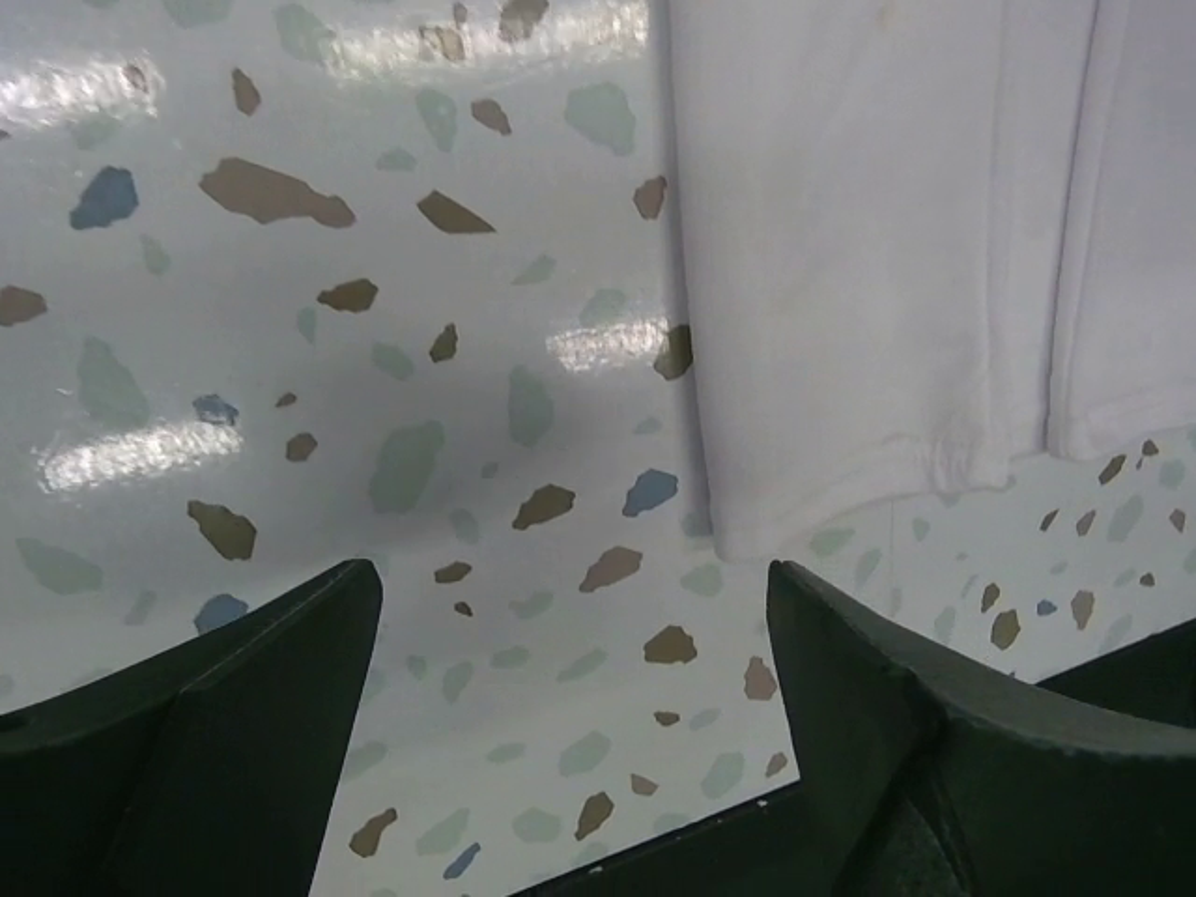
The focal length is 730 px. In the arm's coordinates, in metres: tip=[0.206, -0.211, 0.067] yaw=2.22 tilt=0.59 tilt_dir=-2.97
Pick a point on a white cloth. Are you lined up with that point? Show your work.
White cloth: at (853, 131)
Spot straight below the gripper: (515, 477)
Error right in the image ≈ 0.097 m
Error up in the image ≈ 0.092 m
Image right, in the arm's axes = (cos(yaw), sin(yaw)) = (cos(2.22), sin(2.22)) = (-0.605, 0.797)
Image up, in the arm's axes = (-sin(yaw), cos(yaw)) = (-0.797, -0.605)
Move = error right × image right + error up × image up = 0.097 × (-0.605, 0.797) + 0.092 × (-0.797, -0.605) = (-0.132, 0.022) m
New position = tip + move = (0.206, -0.211) + (-0.132, 0.022) = (0.074, -0.189) m
Length of the move = √((-0.132)² + 0.022²) = 0.134 m
Lined up (within 0.02 m)? 0.134 ≥ 0.02, so no
